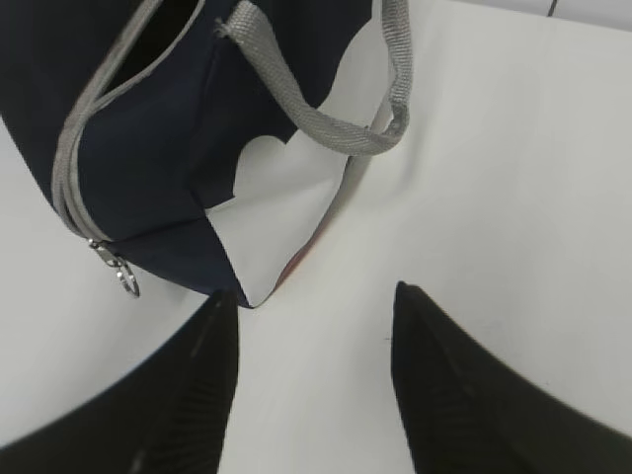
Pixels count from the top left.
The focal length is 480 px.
In this picture, how far from the camera is the spot at [557, 257]? Tell me briefly. It's about 0.333 metres away.
Depth order question: does the spot at [216, 61] come after the spot at [217, 367] going away from the camera? (yes/no) yes
Estimate the real-world distance between the spot at [216, 61] and the spot at [434, 450]. Tell me briefly. roughly 0.153 metres
